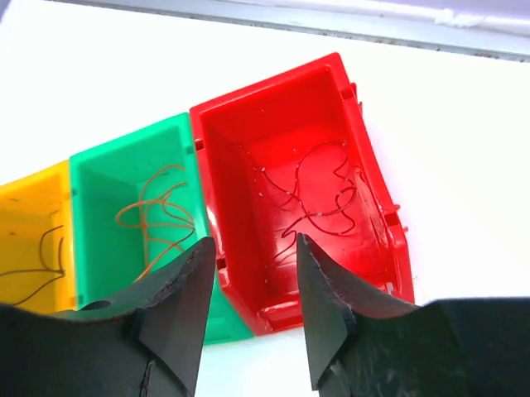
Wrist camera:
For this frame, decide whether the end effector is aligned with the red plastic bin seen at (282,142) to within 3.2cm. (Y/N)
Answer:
N.
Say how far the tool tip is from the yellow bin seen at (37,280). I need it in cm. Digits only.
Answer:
30.1
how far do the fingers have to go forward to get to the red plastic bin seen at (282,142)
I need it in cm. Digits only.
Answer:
15.0
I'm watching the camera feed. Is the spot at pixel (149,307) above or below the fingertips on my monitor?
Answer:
Below.
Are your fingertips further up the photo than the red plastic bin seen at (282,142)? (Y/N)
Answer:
N.
